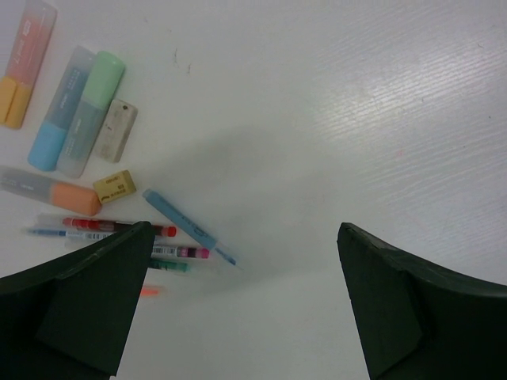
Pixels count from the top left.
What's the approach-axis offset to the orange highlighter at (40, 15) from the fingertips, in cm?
In the pointing direction, the distance still to close between the jaws and the orange highlighter at (40, 15) is 20.7 cm.
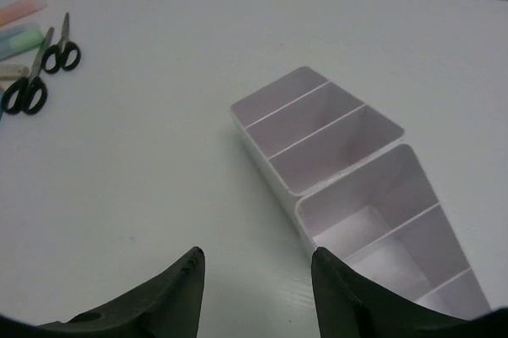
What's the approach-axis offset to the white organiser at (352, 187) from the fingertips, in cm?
In the pointing direction, the distance still to close between the jaws and the white organiser at (352, 187) is 10.0 cm.
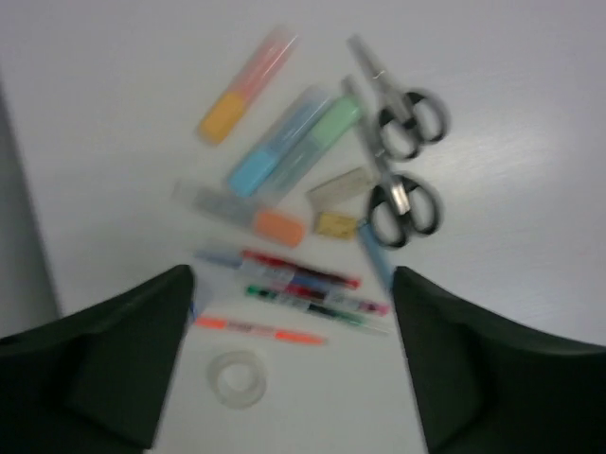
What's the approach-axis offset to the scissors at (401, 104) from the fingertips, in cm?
In the pointing direction, the distance still to close between the jaws and the scissors at (401, 104) is 20.7 cm.
